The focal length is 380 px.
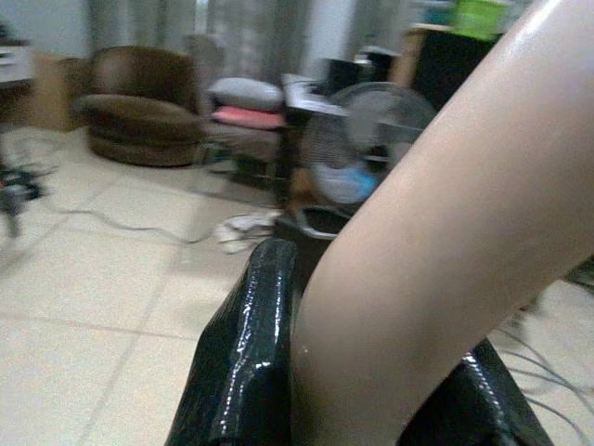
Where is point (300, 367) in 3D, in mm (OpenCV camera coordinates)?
(1, 24, 61)

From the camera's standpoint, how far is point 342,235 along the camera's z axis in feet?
0.22

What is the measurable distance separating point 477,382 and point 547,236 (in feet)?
0.08

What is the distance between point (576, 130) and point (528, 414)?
43 millimetres

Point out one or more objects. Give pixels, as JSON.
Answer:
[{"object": "dustpan handle", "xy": [446, 242]}]

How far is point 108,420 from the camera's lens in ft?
2.81

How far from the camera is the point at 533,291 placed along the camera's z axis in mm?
67

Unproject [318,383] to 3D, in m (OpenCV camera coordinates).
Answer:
(0.004, 0.026, 0.059)

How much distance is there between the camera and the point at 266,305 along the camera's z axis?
60 mm

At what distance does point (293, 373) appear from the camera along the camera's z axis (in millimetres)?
60

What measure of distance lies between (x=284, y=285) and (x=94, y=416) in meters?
1.01

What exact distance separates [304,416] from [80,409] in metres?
1.03

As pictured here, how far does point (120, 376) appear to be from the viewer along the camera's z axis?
0.94 meters

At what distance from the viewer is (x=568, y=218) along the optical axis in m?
0.05

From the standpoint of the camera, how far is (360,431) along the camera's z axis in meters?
0.06
